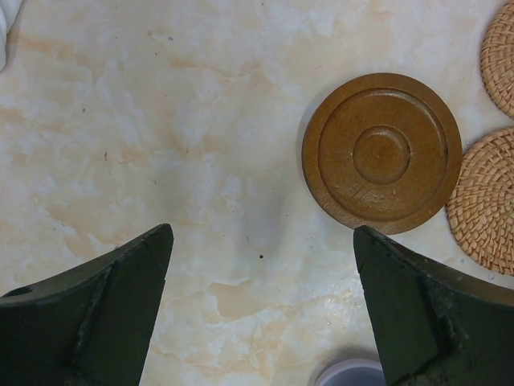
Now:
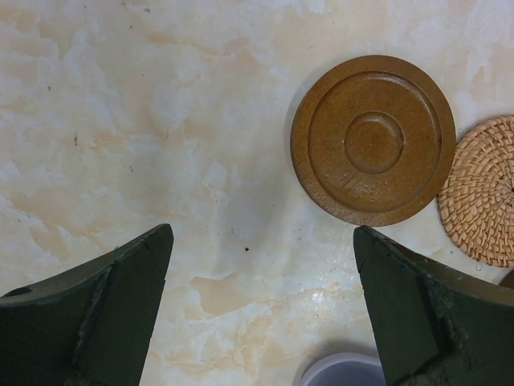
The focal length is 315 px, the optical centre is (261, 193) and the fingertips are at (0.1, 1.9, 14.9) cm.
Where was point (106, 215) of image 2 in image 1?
[131, 224]
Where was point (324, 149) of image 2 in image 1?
[333, 162]
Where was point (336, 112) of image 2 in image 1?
[344, 126]
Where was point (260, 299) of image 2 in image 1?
[274, 305]
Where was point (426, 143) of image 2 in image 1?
[432, 154]
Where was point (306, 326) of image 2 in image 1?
[319, 332]
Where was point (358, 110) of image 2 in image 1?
[366, 124]
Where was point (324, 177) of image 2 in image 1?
[334, 188]
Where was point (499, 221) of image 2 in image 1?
[509, 230]
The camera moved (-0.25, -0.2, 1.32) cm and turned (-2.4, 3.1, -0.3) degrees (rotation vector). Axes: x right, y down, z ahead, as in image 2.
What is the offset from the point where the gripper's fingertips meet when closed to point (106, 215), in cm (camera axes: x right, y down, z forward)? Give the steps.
In image 1: (131, 224)
Lens distortion: small
With the camera's turn undone = (131, 224) rotated by (2.4, -3.1, 0.3) degrees = (111, 211)
Parallax in x = 111 - 106 = 5 px, too small to triangulate
Estimated depth ~ 19.9 cm
Right of the camera = (x - centre x) * depth / focal length = (106 - 261) * 19.9 / 315 = -9.8 cm
Down from the camera = (y - centre y) * depth / focal length = (215 - 193) * 19.9 / 315 = 1.4 cm
From the fingertips = (right, down, depth) - fingertips = (-9.8, 1.4, 19.9) - (0.1, 1.9, 14.9) = (-9.9, -0.5, 5.0) cm
Between the fingers? no
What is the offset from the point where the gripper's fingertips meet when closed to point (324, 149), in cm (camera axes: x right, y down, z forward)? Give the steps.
In image 1: (333, 162)
Lens distortion: small
With the camera's turn undone = (333, 162) rotated by (2.4, -3.1, 0.3) degrees = (316, 149)
Parallax in x = 316 - 324 = -8 px, too small to triangulate
Estimated depth ~ 20.2 cm
Right of the camera = (x - centre x) * depth / focal length = (324 - 261) * 20.2 / 315 = 4.0 cm
Down from the camera = (y - centre y) * depth / focal length = (149 - 193) * 20.2 / 315 = -2.8 cm
From the fingertips = (right, down, depth) - fingertips = (4.0, -2.8, 20.2) - (0.1, 1.9, 14.9) = (3.9, -4.7, 5.3) cm
Between the fingers? no
